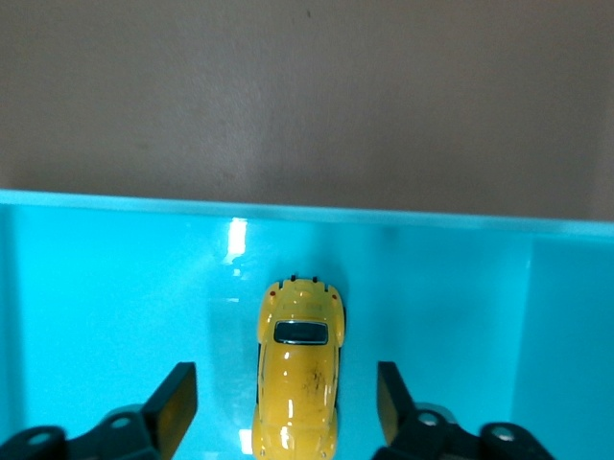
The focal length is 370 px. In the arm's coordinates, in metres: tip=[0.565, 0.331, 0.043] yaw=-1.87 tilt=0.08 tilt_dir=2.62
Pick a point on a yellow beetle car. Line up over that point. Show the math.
Yellow beetle car: pixel (298, 379)
Where the gripper would land: (286, 374)
Gap right in the image ≈ 0.005 m
Gap up in the image ≈ 0.001 m
Image right, in the arm's axes = (cos(yaw), sin(yaw)) = (cos(-1.87), sin(-1.87)) = (-0.295, -0.956)
Image up, in the arm's axes = (-sin(yaw), cos(yaw)) = (0.956, -0.295)
Move = gap right × image right + gap up × image up = 0.005 × (-0.295, -0.956) + 0.001 × (0.956, -0.295) = (-0.001, -0.005) m
New position = tip + move = (0.565, 0.331) + (-0.001, -0.005) = (0.564, 0.326) m
Distance to move = √((-0.001)² + (-0.005)²) = 0.005 m
Lined up before the move (within 0.02 m)? 0.005 < 0.02, so yes
